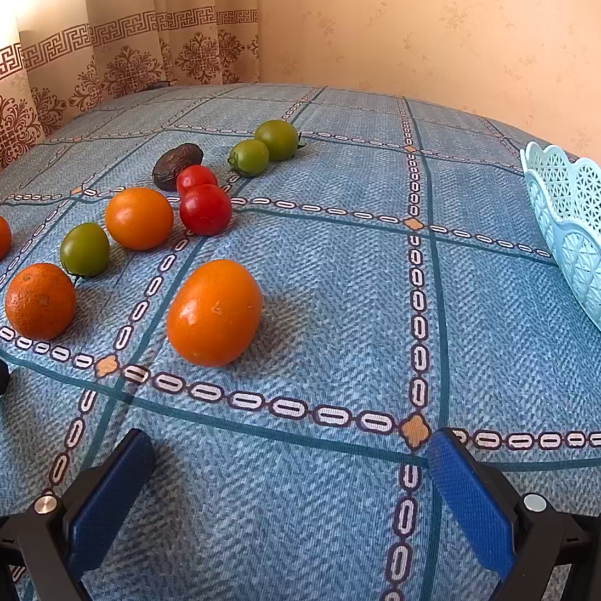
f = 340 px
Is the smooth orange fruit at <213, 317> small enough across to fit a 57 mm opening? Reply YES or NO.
YES
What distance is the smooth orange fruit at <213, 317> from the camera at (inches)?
I'd estimate 4.3 in.
